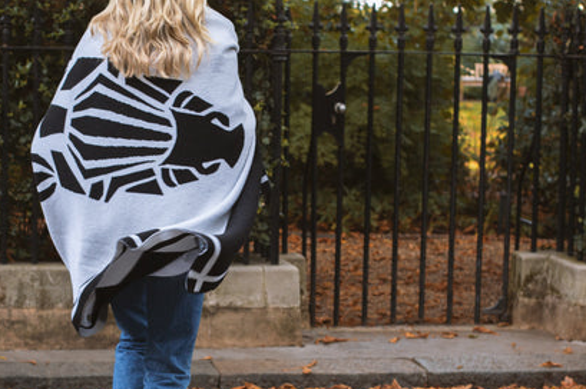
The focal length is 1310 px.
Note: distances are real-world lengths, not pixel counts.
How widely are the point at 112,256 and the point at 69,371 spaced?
270cm

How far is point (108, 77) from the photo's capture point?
4035mm

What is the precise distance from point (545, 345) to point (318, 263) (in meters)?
3.87

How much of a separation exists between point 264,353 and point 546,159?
8.69 feet

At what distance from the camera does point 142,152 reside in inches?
158

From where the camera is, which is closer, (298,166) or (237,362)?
(237,362)

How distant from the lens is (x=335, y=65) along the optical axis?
13.6 m

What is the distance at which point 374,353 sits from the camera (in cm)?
716

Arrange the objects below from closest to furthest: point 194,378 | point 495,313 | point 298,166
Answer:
point 194,378 < point 495,313 < point 298,166

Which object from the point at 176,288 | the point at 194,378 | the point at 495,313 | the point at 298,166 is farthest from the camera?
the point at 298,166

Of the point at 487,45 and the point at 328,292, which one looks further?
the point at 328,292

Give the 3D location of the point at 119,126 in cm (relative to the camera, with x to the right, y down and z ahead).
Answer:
(-53, -21, 404)

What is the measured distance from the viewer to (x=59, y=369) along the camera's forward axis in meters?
6.58

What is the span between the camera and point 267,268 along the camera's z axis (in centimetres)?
732

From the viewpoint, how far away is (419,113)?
1384 centimetres

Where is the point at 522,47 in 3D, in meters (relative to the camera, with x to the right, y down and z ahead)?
(2.57, -1.65, 15.03)

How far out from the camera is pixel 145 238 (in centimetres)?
399

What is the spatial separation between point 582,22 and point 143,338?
4.66 m

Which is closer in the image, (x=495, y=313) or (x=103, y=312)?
(x=103, y=312)

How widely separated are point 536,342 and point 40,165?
4169 mm

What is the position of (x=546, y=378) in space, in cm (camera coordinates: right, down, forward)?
(132, 96, 692)

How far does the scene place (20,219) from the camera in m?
7.40

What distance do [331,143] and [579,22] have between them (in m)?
5.71
